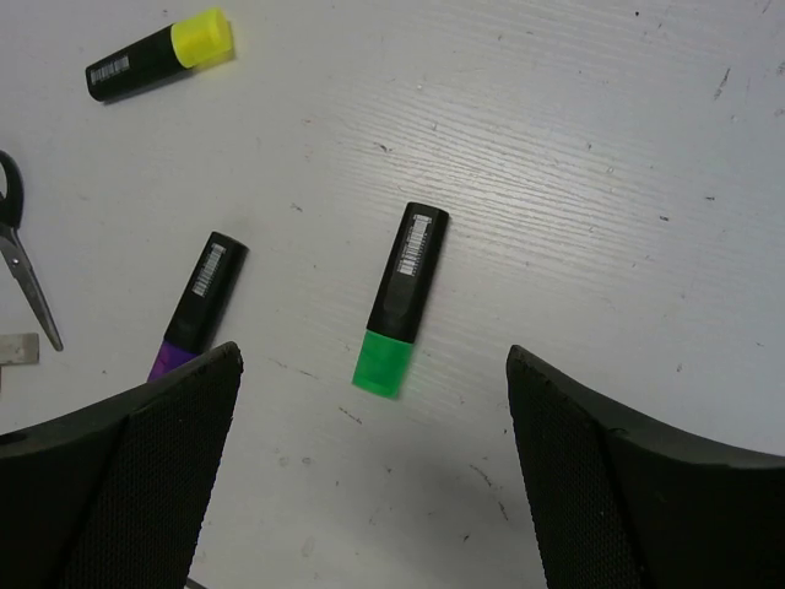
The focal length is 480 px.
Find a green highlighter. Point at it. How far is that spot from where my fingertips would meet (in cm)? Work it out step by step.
Where the fingertips would meet: at (372, 355), depth ≈ 14.9 cm
Green highlighter: at (394, 322), depth ≈ 25.5 cm
Forward = object depth − fingertip depth = 25.5 − 14.9 = 10.6 cm
Right of the fingertips ≈ 0.7 cm
Down from the fingertips ≈ -0.6 cm
Straight-line distance = √(forward² + right² + down²) = √(10.6² + 0.7² + (-0.6)²) = 10.6 cm
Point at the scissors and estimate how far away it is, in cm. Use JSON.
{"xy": [12, 203], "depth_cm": 33.7}
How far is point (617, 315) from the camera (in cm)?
24.1
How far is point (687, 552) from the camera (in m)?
0.062
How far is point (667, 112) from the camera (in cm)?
23.4
